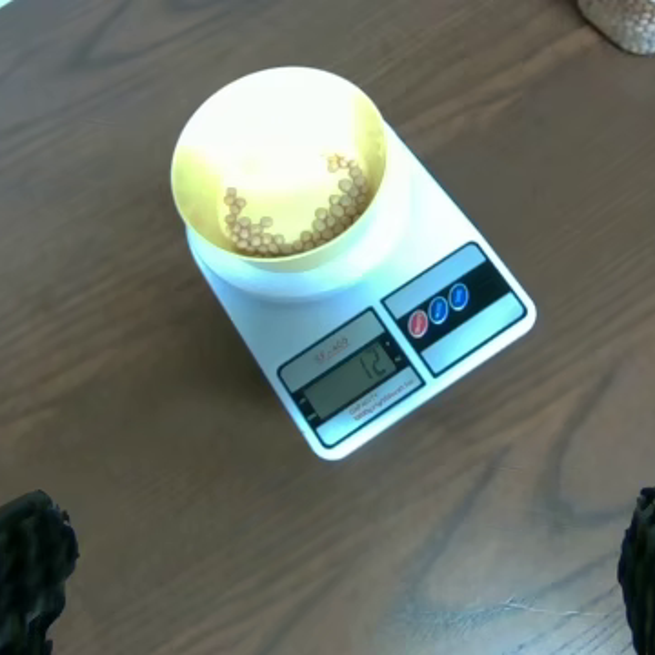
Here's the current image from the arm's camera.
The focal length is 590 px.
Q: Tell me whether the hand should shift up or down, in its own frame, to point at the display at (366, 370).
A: Move down.
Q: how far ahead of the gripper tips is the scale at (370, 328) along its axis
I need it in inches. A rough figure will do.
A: Estimated 9 inches.
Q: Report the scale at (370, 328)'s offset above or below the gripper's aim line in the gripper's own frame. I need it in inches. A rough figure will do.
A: It's 3 inches down in the gripper's frame.
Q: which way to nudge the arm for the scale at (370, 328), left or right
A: Looks like right.
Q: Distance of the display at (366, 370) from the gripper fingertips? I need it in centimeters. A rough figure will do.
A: Something like 24 centimeters.
